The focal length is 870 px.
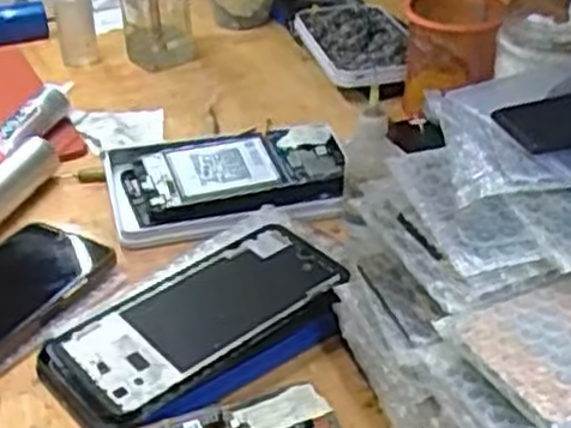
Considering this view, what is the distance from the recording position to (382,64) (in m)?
0.777

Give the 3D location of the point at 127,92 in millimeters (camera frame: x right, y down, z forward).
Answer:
(-149, -114, 827)

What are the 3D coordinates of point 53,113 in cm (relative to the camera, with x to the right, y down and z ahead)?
(-19.2, -8.3, 72.1)

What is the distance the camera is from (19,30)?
2.928 feet

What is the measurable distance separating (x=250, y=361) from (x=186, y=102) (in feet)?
1.164

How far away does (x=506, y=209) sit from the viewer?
37.7 cm

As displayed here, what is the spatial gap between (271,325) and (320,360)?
0.142ft

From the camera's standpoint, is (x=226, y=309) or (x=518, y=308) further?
(x=226, y=309)

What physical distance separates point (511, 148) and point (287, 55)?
1.605ft

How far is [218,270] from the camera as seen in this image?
52.6cm

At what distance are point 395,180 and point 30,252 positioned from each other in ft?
0.898

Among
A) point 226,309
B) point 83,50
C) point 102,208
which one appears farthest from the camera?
point 83,50

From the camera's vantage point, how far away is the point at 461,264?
0.363 metres

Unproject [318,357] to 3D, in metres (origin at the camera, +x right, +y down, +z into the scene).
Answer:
(0.019, 0.084, 0.508)

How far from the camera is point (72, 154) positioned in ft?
2.297

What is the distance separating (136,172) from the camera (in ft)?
2.128

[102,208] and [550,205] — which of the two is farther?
[102,208]

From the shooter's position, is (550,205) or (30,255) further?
(30,255)

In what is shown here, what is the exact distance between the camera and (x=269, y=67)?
2.728 feet

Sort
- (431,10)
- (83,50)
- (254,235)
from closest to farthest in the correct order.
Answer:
(254,235) < (431,10) < (83,50)

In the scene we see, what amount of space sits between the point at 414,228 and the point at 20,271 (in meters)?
0.282

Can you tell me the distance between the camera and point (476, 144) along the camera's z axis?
39.4cm

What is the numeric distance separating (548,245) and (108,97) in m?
0.548
